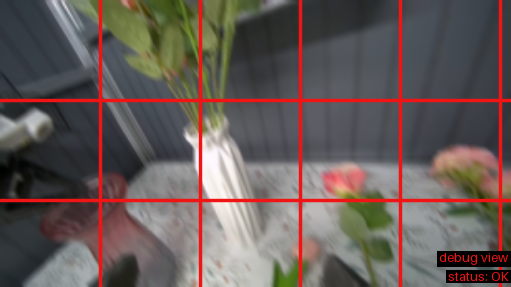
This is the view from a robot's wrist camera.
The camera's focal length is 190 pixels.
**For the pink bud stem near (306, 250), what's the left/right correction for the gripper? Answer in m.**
Right: 0.127m.

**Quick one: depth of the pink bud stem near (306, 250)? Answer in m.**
0.310m.

